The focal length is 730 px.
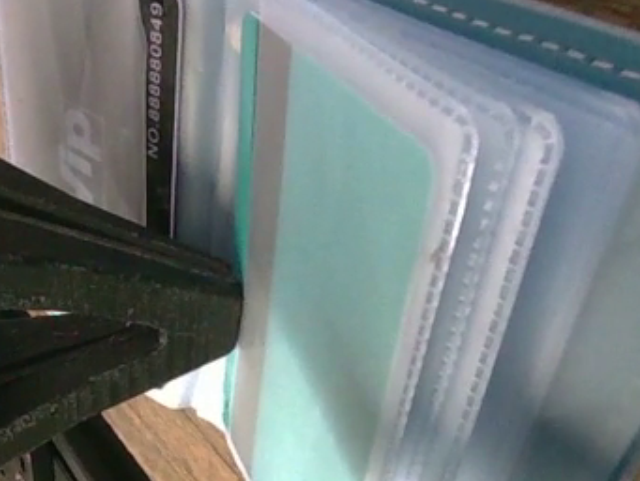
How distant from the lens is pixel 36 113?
0.154 meters

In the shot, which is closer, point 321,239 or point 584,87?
point 584,87

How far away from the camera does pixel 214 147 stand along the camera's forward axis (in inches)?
4.98

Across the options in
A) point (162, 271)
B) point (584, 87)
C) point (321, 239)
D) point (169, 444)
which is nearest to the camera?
point (584, 87)

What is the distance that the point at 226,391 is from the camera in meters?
0.148

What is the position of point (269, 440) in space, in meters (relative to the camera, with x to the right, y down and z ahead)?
(-0.009, 0.036, 0.128)

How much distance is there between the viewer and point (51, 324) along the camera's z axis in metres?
0.140

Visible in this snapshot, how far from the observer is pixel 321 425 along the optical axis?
0.357ft

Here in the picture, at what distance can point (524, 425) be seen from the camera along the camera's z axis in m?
0.087

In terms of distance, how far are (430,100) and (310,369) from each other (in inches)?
1.88

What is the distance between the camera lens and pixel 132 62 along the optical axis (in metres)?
0.126

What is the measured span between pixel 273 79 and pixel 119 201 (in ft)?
0.174

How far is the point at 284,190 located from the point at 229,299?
1.16 inches

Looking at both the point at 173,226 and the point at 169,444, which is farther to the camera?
the point at 169,444

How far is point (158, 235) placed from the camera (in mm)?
131

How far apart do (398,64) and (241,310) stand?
6.3cm

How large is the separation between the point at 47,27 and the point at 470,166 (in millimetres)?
100

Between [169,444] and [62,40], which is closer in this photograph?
[62,40]

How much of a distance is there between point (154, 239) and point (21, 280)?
0.092ft

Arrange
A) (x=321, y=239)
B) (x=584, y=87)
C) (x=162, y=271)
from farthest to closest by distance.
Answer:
(x=162, y=271), (x=321, y=239), (x=584, y=87)

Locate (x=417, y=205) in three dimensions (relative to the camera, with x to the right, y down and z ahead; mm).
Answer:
(10, -4, 81)

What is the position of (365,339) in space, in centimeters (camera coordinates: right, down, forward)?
(0.6, 1.3, 9.4)

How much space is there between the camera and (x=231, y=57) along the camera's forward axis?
4.60 inches
